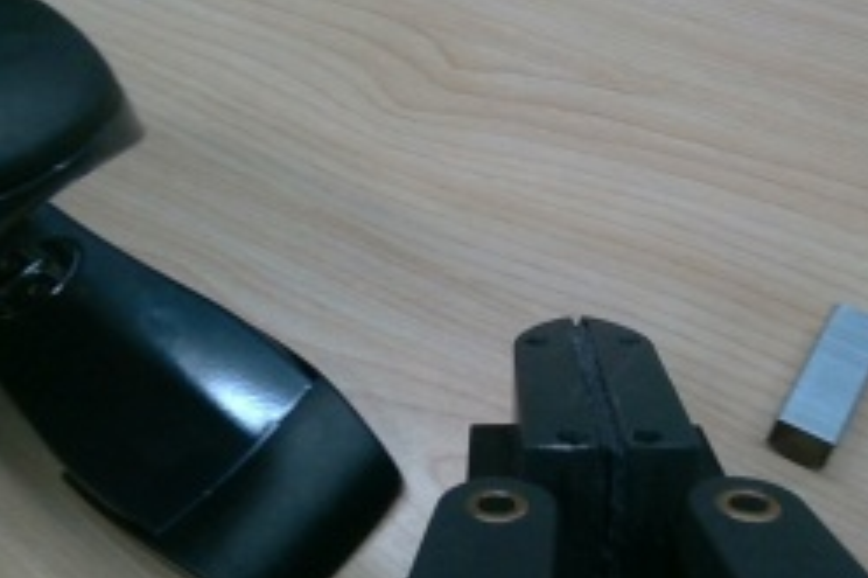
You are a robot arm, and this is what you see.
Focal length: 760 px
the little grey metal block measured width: 12 millimetres
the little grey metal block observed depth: 158 millimetres
